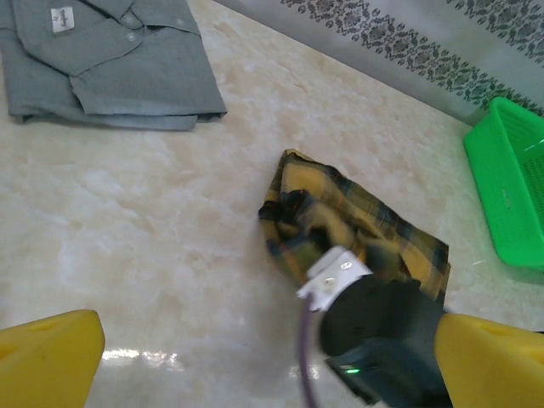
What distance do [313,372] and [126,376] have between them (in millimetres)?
201

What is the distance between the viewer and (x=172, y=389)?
31.2cm

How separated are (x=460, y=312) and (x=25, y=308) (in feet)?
1.90

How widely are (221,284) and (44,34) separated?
336mm

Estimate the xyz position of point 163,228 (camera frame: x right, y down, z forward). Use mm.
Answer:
(-113, 24, 368)

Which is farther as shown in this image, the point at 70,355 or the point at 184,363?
the point at 184,363

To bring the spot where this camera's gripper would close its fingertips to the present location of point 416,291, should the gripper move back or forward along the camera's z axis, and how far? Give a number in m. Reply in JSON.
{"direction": "forward", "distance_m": 0.083}

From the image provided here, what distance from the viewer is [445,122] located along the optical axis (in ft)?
2.46

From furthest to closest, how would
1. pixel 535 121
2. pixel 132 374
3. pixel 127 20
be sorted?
pixel 535 121 → pixel 127 20 → pixel 132 374

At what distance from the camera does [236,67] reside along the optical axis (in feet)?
1.70

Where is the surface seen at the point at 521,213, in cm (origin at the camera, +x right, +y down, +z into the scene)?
(45.3, 1.2, 58.7)

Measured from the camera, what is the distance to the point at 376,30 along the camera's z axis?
2.031 ft

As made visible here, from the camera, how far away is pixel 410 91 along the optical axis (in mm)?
742

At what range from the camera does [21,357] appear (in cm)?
6.5

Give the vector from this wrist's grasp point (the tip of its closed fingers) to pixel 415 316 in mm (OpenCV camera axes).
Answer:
(74, 21, 74)

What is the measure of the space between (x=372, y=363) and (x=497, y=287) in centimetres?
55.7

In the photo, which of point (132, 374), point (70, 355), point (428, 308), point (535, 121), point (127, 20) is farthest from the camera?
point (535, 121)

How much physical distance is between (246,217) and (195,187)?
7.4 cm

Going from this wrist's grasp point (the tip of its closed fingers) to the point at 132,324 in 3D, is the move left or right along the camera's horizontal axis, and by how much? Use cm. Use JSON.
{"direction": "left", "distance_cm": 12.9}

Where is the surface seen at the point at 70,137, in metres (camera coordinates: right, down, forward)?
(-0.213, -0.076, 0.361)

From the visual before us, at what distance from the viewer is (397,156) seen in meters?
0.62

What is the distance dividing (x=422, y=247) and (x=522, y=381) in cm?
49.9

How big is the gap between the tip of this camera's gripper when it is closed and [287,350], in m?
0.31

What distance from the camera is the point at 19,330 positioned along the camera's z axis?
0.08m

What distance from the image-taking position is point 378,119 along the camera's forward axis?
0.64m

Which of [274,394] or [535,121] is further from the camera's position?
[535,121]

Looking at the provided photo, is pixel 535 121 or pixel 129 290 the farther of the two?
pixel 535 121
